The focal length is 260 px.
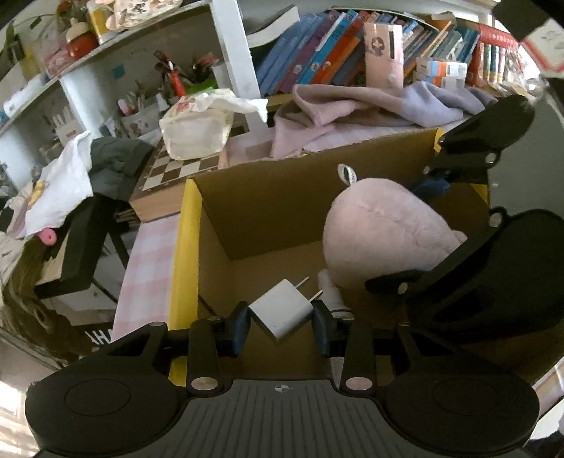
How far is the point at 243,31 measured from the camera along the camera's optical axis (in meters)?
0.346

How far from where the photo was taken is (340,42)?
1.431ft

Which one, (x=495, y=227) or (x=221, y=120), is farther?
(x=221, y=120)

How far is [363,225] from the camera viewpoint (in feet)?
0.486

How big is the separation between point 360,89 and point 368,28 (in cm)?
15.7

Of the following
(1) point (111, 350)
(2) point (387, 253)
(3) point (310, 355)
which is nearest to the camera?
(1) point (111, 350)

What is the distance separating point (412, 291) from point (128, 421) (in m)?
0.123

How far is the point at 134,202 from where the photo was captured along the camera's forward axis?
0.331m

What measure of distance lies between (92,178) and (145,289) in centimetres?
28.4

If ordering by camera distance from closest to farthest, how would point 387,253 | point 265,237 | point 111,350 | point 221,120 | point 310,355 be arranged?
1. point 111,350
2. point 387,253
3. point 310,355
4. point 265,237
5. point 221,120

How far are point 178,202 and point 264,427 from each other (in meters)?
0.346

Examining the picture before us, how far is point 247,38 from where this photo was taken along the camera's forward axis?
1.250ft

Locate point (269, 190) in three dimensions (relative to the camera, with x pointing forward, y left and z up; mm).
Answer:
(222, 12, 46)

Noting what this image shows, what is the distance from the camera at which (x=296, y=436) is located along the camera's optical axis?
0.043m

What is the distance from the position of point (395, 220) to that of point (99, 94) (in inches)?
30.77

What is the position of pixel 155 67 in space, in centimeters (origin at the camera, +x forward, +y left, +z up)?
(54.3, 35.4, 48.7)

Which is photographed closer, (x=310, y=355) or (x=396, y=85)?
(x=310, y=355)

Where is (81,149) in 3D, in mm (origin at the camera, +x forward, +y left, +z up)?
(372, 389, 182)

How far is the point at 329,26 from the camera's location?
0.409 metres

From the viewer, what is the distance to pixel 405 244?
13.8 centimetres

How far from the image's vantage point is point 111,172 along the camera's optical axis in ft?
1.369

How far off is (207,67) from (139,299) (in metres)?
0.516
